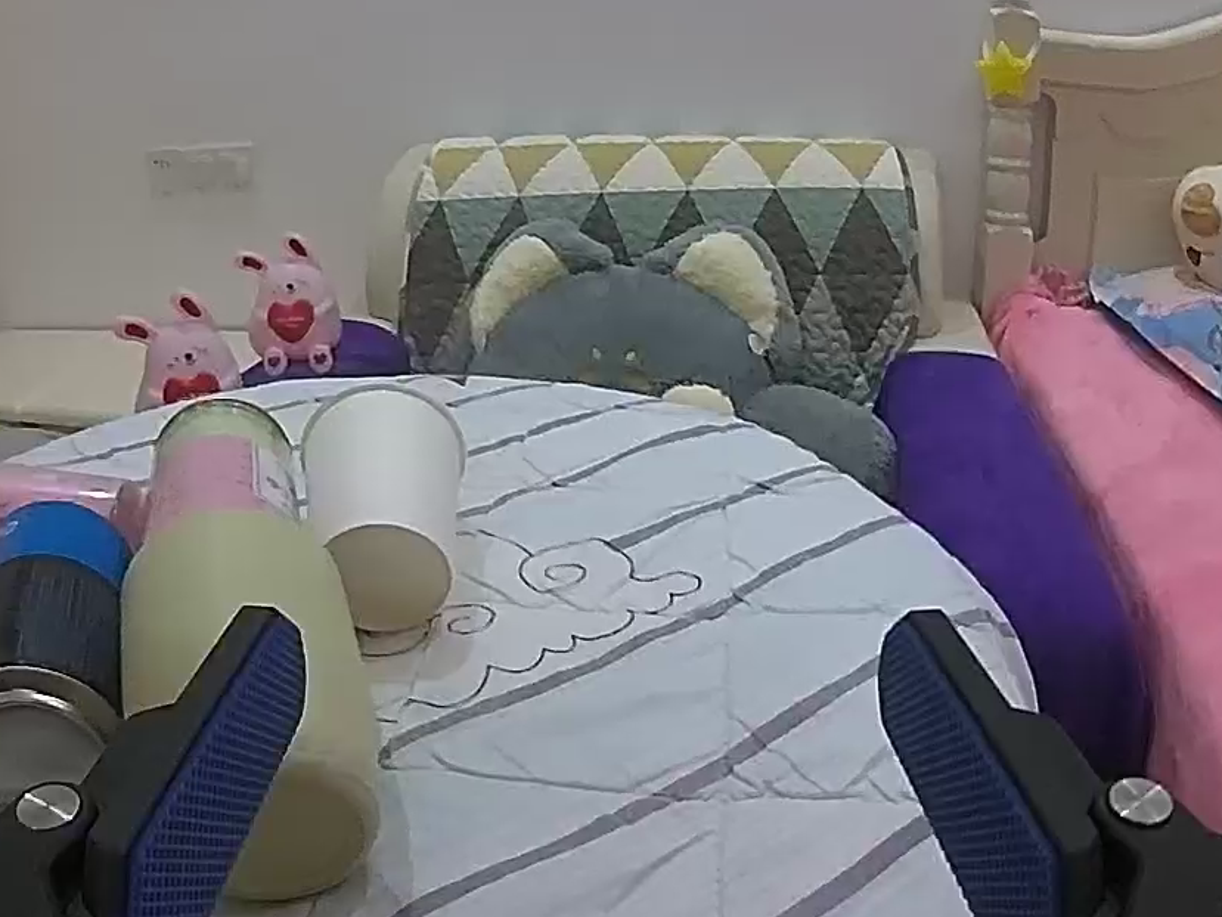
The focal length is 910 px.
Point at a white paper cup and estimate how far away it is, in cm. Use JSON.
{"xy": [378, 449], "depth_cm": 34.6}
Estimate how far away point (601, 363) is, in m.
0.987
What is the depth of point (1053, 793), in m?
0.074
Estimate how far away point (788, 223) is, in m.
1.078
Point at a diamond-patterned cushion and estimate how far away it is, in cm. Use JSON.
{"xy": [828, 210], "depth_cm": 107.4}
